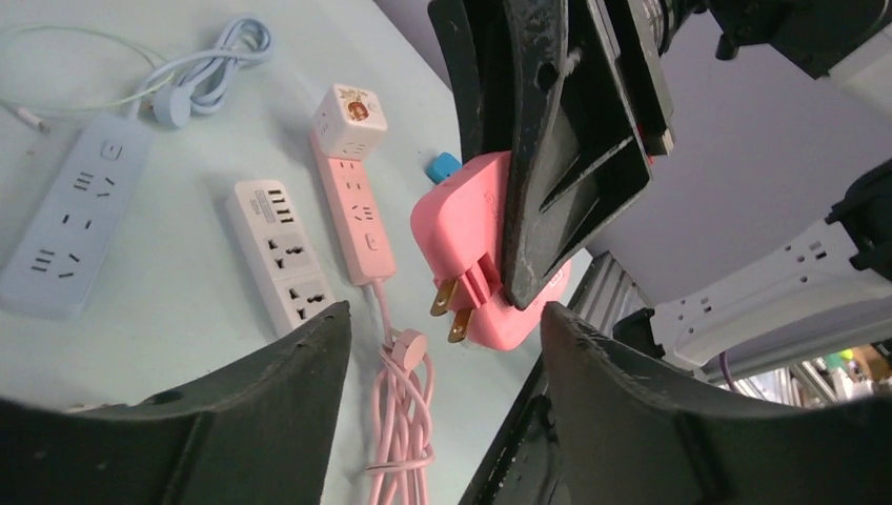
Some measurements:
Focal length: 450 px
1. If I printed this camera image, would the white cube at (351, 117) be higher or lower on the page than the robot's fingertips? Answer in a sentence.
The white cube at (351, 117) is higher in the camera image.
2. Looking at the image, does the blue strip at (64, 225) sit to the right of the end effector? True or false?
False.
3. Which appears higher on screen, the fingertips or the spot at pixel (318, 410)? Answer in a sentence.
The fingertips are higher in the picture.
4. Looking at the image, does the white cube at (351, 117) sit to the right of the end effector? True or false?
False.
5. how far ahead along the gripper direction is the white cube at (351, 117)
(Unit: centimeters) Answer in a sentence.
The along-axis distance from the fingertips to the white cube at (351, 117) works out to 32.0 cm.
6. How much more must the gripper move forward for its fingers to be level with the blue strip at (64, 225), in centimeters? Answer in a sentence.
For the fingertips to be even with the blue strip at (64, 225), the arm must advance 13.5 cm.
